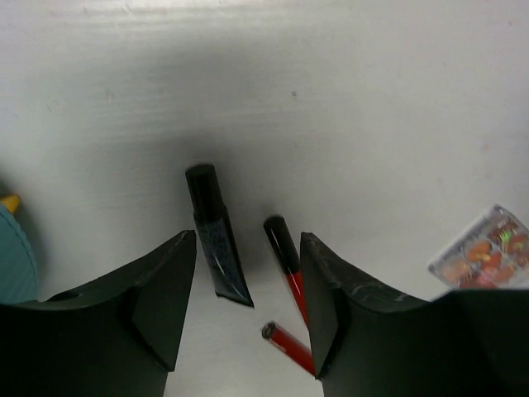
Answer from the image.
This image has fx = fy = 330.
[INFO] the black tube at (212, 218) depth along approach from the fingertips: 2.1 centimeters
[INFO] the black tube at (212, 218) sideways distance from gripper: Left: 1.9 centimeters
